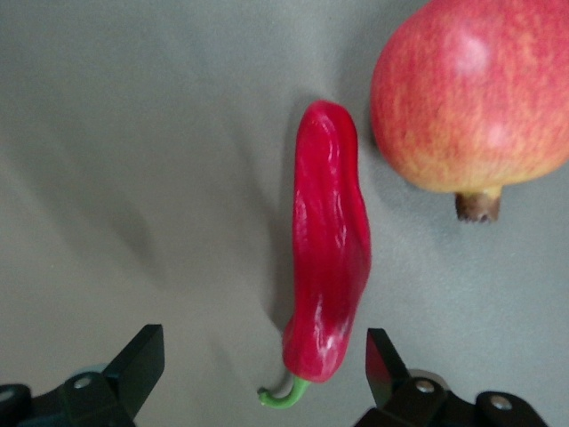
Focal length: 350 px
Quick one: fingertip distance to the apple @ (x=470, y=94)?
Around 134 millimetres, I'd say.
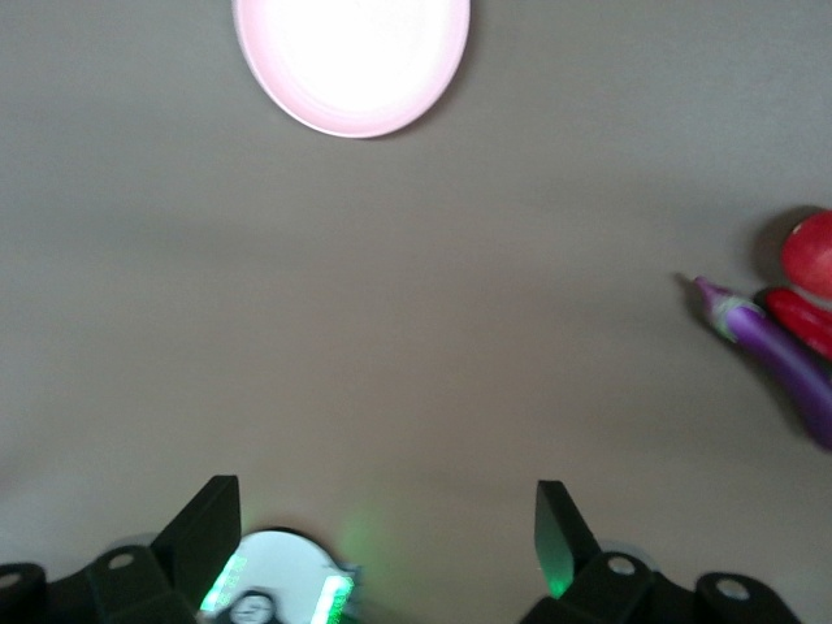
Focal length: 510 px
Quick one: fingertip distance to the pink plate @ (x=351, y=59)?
Around 405 millimetres, I'd say.
